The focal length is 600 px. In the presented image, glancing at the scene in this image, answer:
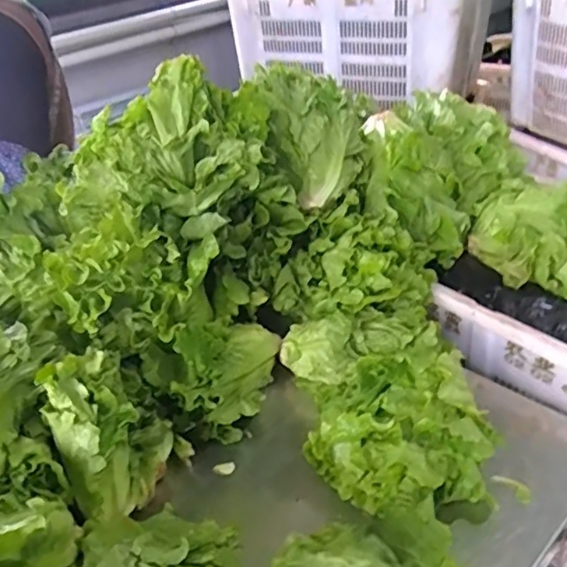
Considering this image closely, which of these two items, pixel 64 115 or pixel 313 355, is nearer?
pixel 313 355

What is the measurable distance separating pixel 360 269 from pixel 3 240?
18.39 inches

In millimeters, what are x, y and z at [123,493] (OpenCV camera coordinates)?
(-175, 230, 662)

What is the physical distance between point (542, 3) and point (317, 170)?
0.867 metres

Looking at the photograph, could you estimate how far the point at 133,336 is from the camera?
749 millimetres

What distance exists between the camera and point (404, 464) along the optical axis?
0.609 metres

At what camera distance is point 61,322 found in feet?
2.558

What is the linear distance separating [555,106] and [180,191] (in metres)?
1.046

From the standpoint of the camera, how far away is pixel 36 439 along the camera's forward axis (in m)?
0.641

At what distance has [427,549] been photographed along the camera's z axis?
0.578m

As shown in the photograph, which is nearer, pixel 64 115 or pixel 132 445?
pixel 132 445

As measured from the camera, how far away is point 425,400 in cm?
64.2

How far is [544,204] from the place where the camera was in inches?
38.44

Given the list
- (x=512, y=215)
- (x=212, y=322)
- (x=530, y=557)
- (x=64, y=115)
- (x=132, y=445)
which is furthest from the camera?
(x=64, y=115)

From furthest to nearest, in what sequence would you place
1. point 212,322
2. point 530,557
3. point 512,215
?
point 512,215 > point 212,322 > point 530,557

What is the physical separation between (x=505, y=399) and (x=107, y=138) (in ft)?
1.962

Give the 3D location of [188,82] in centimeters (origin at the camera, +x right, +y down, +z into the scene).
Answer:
(-11.5, -24.3, 73.0)

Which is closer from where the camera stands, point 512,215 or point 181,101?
point 181,101

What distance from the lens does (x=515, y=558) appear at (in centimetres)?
59.5

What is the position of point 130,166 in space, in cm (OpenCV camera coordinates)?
(-18.2, -13.9, 71.7)

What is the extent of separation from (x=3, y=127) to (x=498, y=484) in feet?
4.536

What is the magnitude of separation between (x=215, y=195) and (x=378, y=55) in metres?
1.084

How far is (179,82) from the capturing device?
0.725 metres
